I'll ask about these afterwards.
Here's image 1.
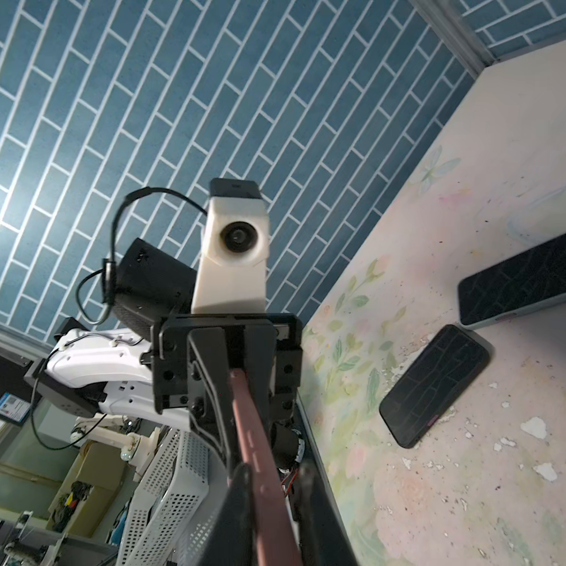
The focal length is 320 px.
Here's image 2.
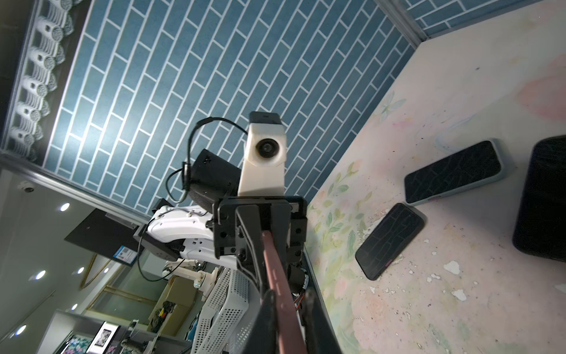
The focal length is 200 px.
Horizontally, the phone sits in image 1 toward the right.
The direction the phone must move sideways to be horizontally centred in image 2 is left.
